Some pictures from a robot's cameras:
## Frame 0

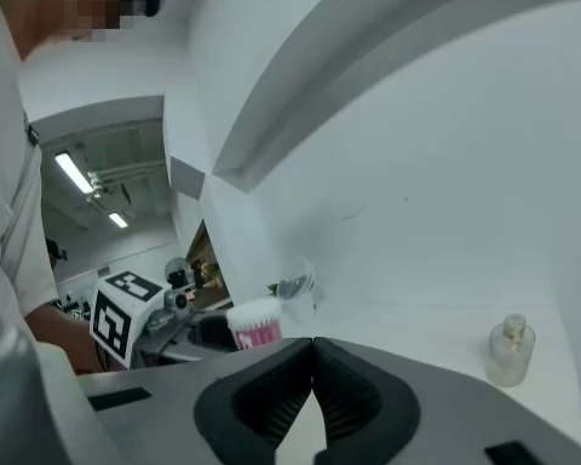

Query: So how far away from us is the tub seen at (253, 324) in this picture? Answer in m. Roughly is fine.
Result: I'd say 0.15 metres.
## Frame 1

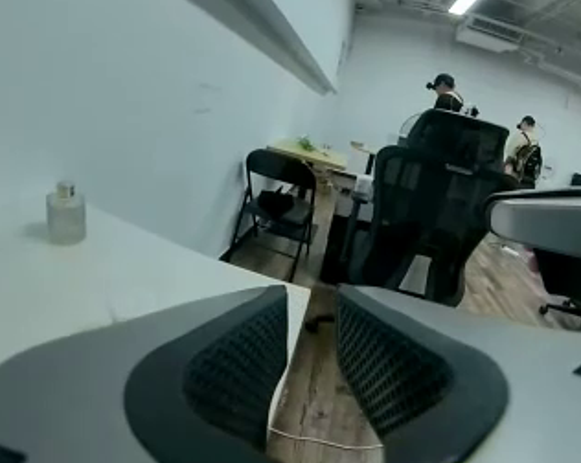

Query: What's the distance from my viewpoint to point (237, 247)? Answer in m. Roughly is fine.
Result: It's about 2.12 metres away.
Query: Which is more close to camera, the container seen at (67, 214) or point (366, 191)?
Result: The container seen at (67, 214), by the look of it.
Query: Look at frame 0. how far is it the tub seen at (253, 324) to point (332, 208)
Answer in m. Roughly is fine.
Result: ~0.48 metres
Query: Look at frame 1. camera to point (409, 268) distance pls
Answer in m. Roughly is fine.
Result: 1.07 metres.
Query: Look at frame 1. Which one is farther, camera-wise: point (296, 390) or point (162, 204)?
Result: My answer is point (296, 390).
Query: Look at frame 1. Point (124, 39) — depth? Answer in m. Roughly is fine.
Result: Around 0.54 metres.
